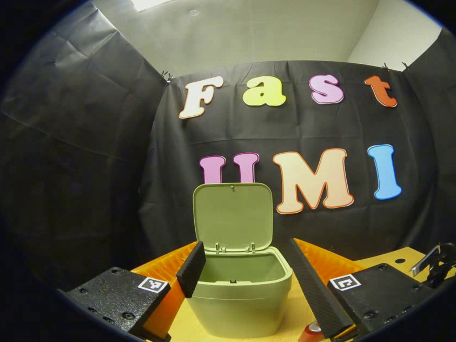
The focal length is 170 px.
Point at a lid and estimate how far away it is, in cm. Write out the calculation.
Location: (232, 205)
Endpoints: (193, 217), (272, 217)
Apparent size = 272 - 193 = 79 px
Real size ≈ 18.5 cm
Depth = focal length × real size / apparent size = 170 × 18.5 / 79 = 39.8 cm
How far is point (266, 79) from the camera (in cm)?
85.6
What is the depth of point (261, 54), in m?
1.926
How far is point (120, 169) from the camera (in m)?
0.644
